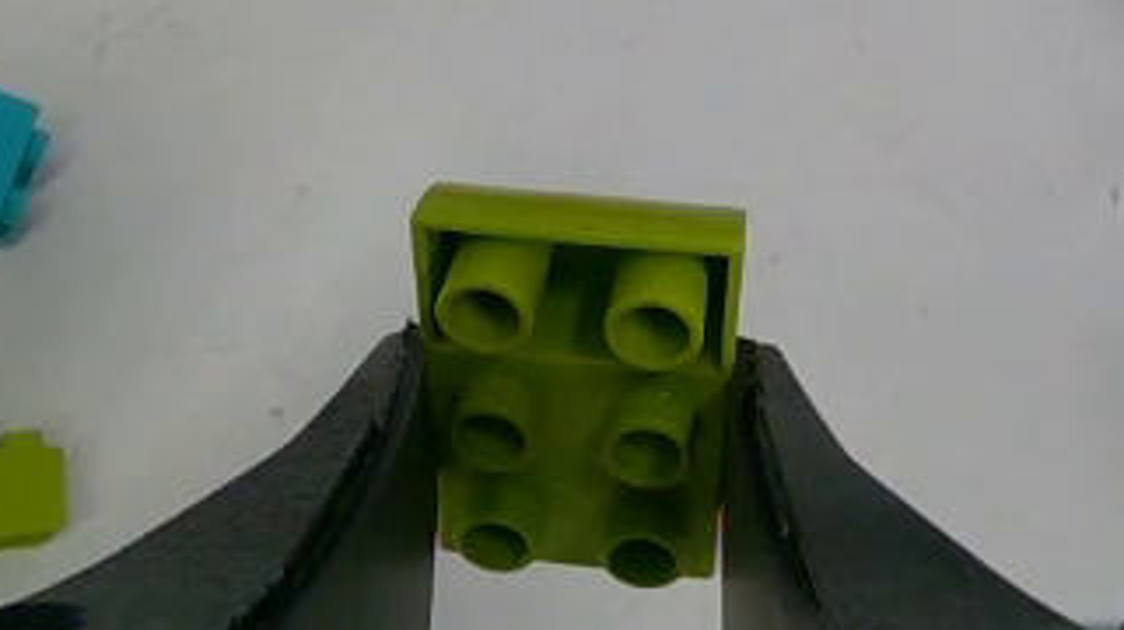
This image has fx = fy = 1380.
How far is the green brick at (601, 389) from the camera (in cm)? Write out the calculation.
Actual span ≈ 2.9 cm
Endpoints: (429, 375), (722, 399)
Span in the image = √((722 - 429)² + (399 - 375)²) = 294 px
Depth = focal length × actual span / span in the image = 1380 × 2.9 / 294 = 13.6 cm
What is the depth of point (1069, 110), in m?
0.59
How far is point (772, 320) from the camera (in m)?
0.47
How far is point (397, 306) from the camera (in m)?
0.40
